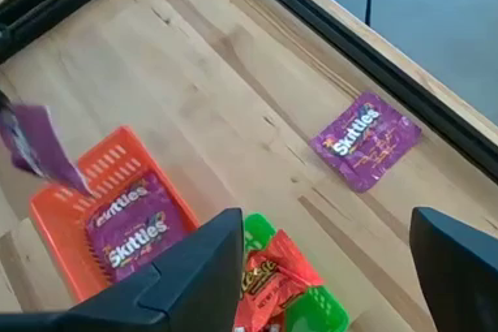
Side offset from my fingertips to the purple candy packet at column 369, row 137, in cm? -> right 5.8 centimeters
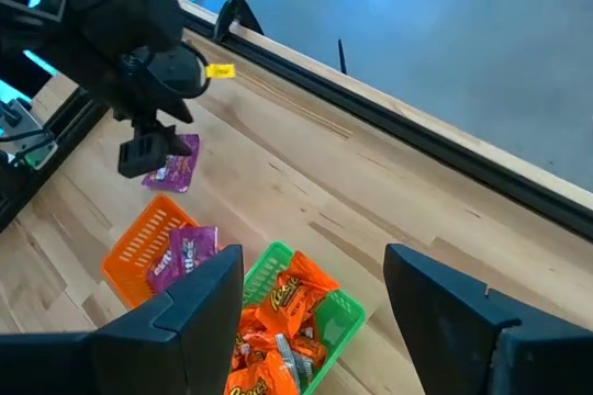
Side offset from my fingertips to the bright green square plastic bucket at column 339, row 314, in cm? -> right 3.8 centimeters
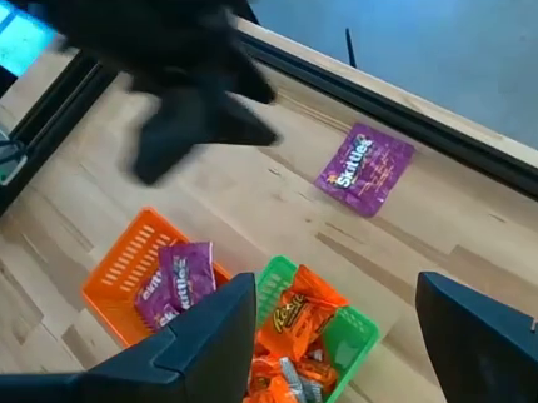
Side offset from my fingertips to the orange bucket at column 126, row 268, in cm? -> left 20.5 centimeters
